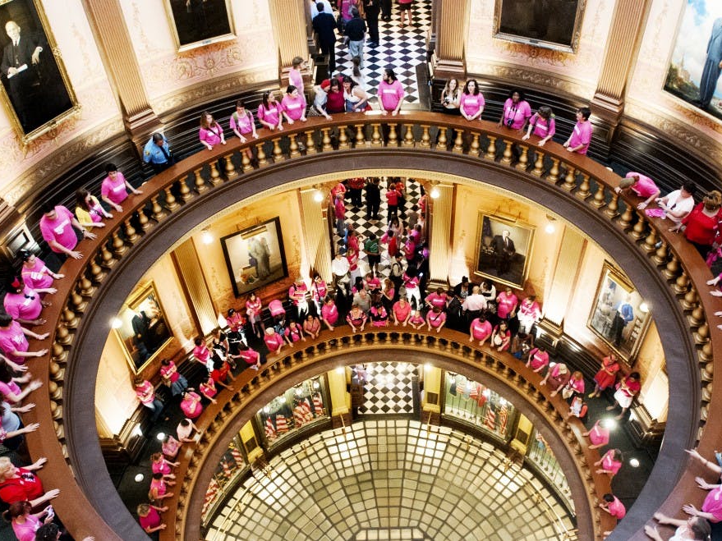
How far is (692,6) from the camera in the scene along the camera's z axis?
9506mm

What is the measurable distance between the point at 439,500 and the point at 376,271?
5.64m

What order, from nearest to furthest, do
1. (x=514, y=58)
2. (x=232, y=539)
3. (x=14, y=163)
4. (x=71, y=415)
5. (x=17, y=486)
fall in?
1. (x=17, y=486)
2. (x=71, y=415)
3. (x=14, y=163)
4. (x=514, y=58)
5. (x=232, y=539)

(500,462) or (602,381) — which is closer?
(602,381)

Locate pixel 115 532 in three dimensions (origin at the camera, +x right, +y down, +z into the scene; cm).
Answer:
(-267, 285, 705)

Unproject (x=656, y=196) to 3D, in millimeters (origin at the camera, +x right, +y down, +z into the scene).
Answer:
(4329, -1082, 9332)

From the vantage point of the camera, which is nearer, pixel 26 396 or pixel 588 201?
pixel 26 396

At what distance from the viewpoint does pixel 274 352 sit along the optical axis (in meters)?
13.9

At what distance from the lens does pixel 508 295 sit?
13795mm

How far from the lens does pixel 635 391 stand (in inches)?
469

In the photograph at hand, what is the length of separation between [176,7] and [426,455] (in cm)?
1153

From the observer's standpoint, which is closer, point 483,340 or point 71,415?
point 71,415

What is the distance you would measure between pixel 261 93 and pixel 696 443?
994 cm

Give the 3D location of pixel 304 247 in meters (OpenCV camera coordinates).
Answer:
(-1.28, -0.52, 14.62)

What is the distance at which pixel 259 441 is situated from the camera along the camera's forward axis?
15.7 m

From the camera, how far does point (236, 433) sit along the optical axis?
1379 centimetres

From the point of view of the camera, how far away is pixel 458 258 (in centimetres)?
1463

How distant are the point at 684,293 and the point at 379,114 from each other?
5924 mm

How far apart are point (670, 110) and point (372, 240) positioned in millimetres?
6762

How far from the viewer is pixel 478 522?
14.7 metres

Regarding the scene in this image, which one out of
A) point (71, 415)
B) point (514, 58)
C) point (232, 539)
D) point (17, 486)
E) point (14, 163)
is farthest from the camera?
point (232, 539)

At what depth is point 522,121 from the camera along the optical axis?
10.9m

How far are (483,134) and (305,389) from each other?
313 inches
